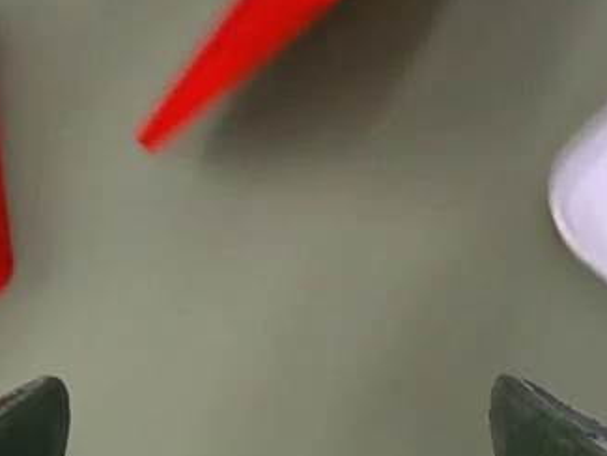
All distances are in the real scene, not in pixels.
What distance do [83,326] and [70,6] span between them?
24.0 cm

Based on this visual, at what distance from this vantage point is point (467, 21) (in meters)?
0.37

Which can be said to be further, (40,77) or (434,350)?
(40,77)

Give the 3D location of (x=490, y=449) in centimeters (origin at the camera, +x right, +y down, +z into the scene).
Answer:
(7.1, 8.4, 27.2)

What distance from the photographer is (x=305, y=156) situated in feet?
1.21

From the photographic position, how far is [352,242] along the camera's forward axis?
337mm

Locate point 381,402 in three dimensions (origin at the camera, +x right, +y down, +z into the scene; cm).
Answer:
(3.2, 7.2, 29.6)

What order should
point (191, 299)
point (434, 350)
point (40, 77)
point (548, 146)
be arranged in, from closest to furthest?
point (434, 350) → point (548, 146) → point (191, 299) → point (40, 77)

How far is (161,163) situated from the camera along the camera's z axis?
403mm

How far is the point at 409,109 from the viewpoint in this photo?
0.36m

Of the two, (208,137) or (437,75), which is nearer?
(437,75)

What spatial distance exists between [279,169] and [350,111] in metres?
0.05

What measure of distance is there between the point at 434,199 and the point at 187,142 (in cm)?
14.4

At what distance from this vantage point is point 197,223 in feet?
1.23

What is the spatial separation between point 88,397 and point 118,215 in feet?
0.33

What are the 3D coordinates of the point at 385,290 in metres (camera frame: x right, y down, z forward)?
(0.036, 0.028, 0.319)

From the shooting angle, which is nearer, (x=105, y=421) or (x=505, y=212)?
(x=505, y=212)

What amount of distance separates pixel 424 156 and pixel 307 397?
12.4cm

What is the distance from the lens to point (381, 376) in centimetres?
30.1

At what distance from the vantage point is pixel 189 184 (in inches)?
15.29

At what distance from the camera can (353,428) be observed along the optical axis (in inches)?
11.59

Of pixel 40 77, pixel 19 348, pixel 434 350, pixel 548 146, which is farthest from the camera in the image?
pixel 40 77

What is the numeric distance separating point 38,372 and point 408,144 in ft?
0.71
